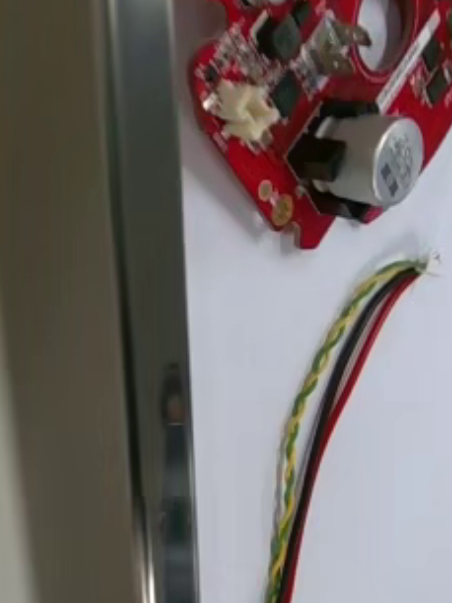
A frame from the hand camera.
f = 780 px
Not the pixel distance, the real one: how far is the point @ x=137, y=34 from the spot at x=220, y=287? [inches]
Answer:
About 2.3 in.
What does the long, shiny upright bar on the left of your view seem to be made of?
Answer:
It seems to be made of metal.
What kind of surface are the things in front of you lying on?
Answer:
They are lying on a plain, smooth white surface.
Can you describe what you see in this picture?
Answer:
I see part of a red circuit board with electronic components, and below it a bundle of coloured wires with a twisted green and yellow pair, next to a long shiny grey bar.
